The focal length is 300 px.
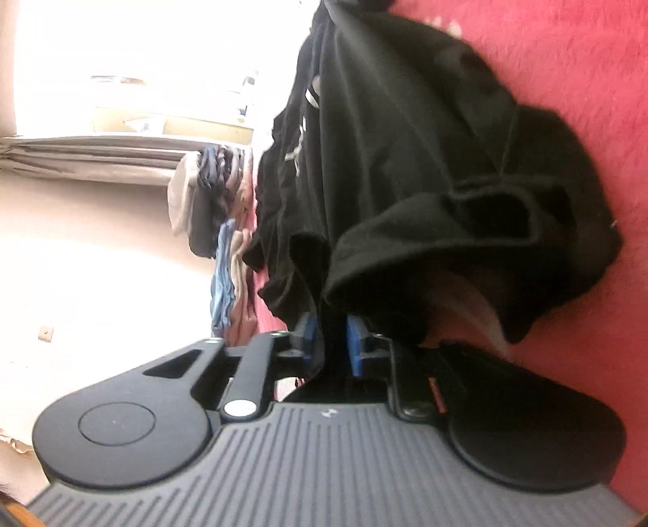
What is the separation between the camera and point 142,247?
4.970ft

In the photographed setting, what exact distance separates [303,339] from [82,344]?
150.8cm

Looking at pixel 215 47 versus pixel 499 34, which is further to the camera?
pixel 215 47

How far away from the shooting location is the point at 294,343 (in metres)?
0.094

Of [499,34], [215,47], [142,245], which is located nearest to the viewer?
[499,34]

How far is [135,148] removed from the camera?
60.62 inches

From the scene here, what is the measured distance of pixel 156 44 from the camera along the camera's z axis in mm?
2106

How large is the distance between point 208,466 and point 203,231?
76.2 centimetres

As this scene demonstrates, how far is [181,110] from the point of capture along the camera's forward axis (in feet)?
6.206

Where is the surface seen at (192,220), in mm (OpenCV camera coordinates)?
(-342, -85, 707)

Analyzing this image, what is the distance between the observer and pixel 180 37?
85.07 inches

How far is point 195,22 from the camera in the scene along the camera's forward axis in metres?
2.123

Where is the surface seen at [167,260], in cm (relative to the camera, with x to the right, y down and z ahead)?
(-91.3, 3.8, 154.4)

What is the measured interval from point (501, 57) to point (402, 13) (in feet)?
0.368

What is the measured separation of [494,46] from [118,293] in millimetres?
1682

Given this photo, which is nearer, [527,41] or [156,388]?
[156,388]

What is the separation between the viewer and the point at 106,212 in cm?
153.6
